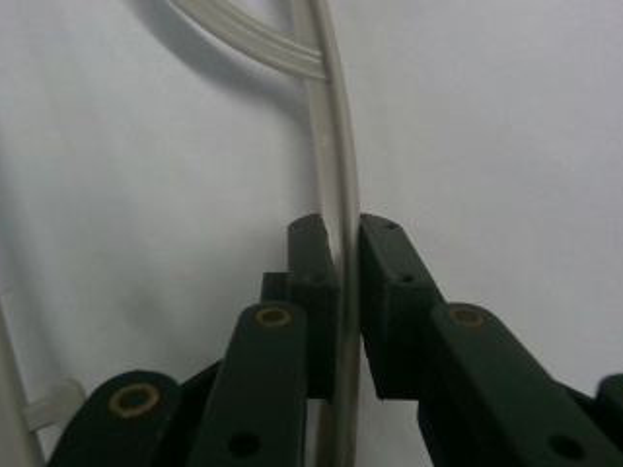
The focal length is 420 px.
From the look of it, the spot at (413, 267) is 8.0 centimetres from the camera.
As for the spot at (491, 405) and the spot at (152, 74), the farther away is the spot at (152, 74).
As for the spot at (448, 228) and the spot at (316, 312), the farther away is the spot at (448, 228).
From the viewpoint of this photo, the spot at (12, 191) is 11.1 centimetres away.
From the look of it, the spot at (152, 283) is 11.2 centimetres from the camera.
